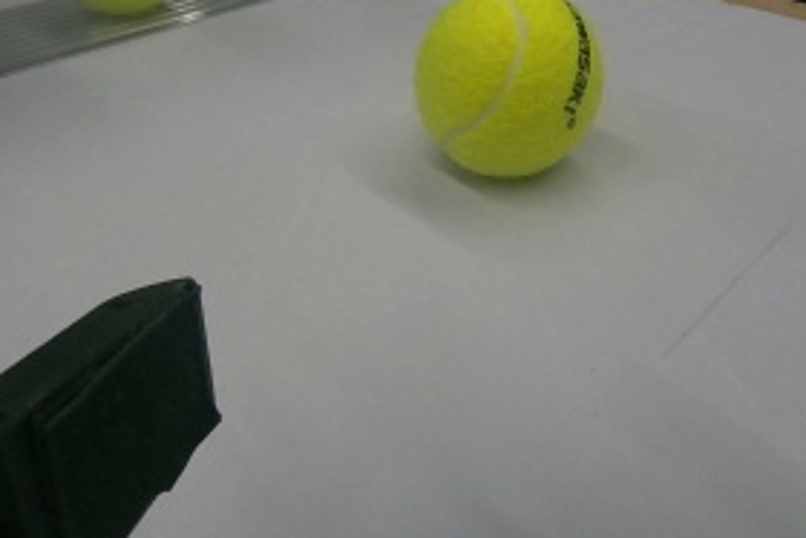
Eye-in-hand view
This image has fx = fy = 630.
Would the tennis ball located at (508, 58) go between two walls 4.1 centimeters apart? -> No
